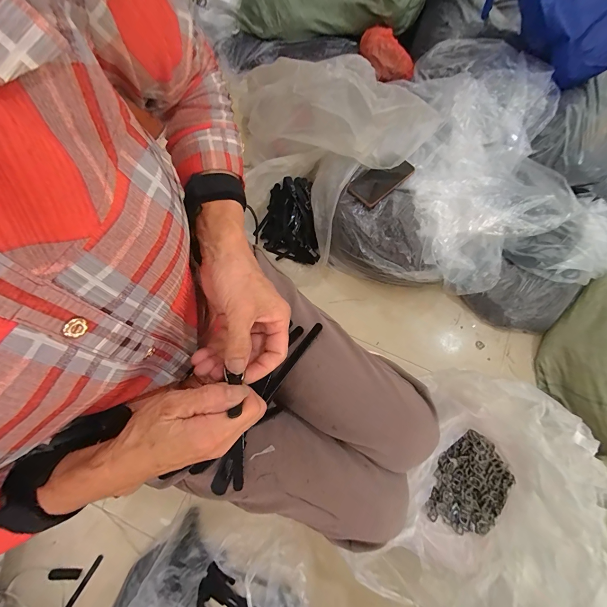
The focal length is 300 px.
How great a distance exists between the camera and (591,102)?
0.85 m

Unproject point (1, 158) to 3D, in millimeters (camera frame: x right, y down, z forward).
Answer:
(-126, -60, 124)

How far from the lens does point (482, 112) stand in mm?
830

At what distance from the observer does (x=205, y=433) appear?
213mm

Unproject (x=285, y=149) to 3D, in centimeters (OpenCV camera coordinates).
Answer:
(-4.7, -40.9, 78.8)

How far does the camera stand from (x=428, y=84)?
84.0cm

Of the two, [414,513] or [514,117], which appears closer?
[414,513]

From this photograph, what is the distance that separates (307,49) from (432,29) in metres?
0.44

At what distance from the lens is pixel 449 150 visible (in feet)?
2.49

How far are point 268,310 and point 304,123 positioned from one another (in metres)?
0.67

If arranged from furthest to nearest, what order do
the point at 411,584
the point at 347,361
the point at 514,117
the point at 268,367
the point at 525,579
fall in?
the point at 514,117 > the point at 411,584 > the point at 525,579 > the point at 347,361 > the point at 268,367

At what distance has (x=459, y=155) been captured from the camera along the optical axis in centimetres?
74.7

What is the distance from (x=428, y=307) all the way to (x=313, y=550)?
65.6 centimetres

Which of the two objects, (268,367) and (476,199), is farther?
(476,199)

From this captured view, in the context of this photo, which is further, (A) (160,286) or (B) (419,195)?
(B) (419,195)

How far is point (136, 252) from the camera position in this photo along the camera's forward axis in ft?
0.61

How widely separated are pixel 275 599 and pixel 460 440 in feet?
1.67

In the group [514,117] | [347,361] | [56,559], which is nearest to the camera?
[347,361]

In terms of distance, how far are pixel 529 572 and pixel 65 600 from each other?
898 millimetres

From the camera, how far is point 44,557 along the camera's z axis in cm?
65.5

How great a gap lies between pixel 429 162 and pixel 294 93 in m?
0.38

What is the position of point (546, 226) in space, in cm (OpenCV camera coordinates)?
(50.3, -16.0, 61.4)

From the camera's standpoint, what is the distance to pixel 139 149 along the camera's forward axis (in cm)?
17.5
